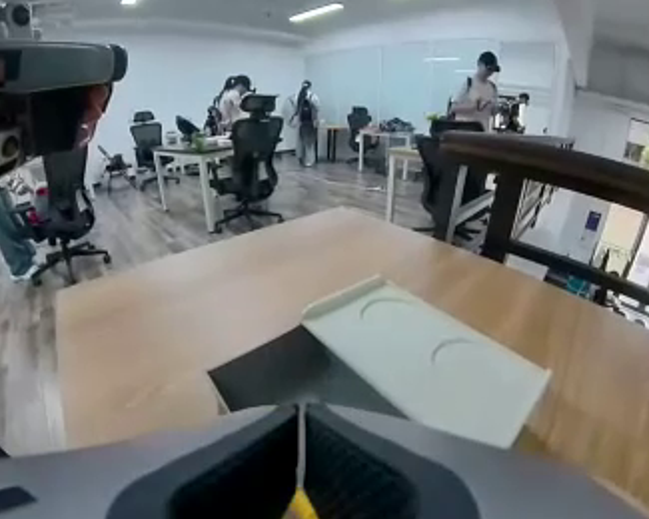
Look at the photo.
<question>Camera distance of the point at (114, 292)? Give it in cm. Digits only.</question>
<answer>49.7</answer>
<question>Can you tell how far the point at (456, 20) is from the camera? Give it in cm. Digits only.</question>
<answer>406.2</answer>
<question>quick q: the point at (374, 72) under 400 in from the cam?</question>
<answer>Yes.</answer>
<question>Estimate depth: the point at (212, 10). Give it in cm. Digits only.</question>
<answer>445.1</answer>
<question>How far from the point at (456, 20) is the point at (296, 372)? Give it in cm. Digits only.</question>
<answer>598.5</answer>
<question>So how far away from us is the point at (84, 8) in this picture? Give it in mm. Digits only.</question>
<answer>3133</answer>
